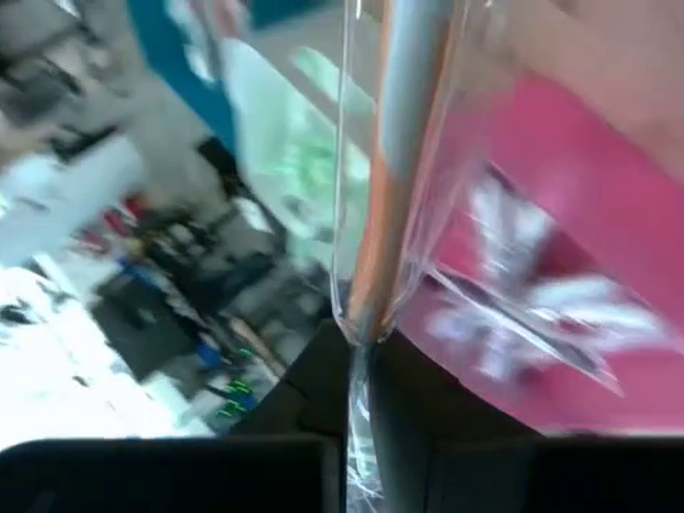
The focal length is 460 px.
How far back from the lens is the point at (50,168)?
12.0 ft
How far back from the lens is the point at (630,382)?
0.9 ft
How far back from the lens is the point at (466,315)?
1.2 ft
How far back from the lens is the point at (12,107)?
11.3 ft
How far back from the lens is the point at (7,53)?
11.1 ft
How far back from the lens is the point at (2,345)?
10.6 ft
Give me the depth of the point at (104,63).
12.2 ft
